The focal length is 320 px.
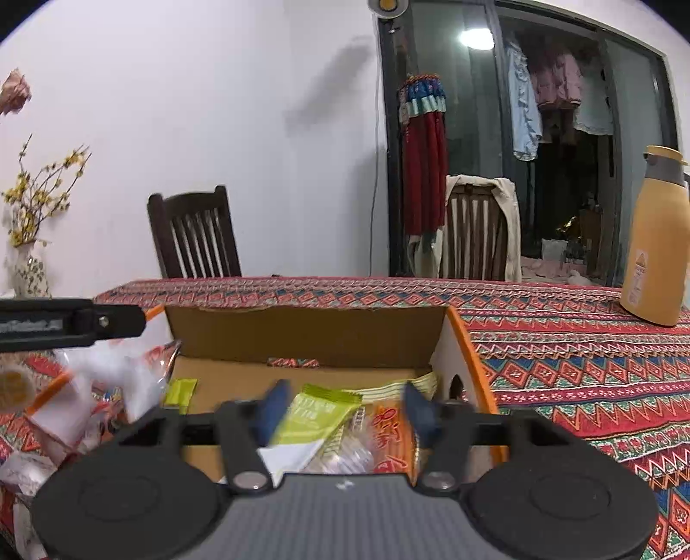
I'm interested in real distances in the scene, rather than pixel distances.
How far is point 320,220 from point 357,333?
5.494 feet

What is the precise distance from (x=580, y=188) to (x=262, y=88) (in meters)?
3.447

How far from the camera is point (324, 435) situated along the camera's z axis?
213mm

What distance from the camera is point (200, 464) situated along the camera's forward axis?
0.610ft

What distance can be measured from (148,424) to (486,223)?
1.611 m

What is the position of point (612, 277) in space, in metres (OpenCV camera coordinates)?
(1.926, -0.247, 1.723)

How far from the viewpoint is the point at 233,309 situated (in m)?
0.330

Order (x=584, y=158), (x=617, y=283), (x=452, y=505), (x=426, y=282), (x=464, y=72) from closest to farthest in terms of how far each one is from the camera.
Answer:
(x=452, y=505)
(x=426, y=282)
(x=464, y=72)
(x=617, y=283)
(x=584, y=158)

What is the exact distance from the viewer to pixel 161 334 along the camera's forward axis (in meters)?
0.334

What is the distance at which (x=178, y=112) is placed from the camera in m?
0.820

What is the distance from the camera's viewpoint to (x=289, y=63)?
1514 millimetres

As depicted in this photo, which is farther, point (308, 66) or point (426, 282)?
point (308, 66)

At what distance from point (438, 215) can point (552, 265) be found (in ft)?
8.351

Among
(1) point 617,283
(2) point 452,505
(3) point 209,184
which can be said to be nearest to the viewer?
(2) point 452,505

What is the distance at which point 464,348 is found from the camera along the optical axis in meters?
0.225

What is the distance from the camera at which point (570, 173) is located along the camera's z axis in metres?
2.713

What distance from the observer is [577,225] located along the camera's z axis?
9.651 feet

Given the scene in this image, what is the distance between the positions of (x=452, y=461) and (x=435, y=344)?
0.258 metres

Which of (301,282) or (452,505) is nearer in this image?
(452,505)

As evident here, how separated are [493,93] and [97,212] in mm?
2107

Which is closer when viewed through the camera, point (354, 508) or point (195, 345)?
point (354, 508)

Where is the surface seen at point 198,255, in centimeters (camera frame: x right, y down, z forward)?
(-50.2, -18.9, 99.9)

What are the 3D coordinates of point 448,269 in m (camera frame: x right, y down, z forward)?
(0.505, -0.205, 1.530)
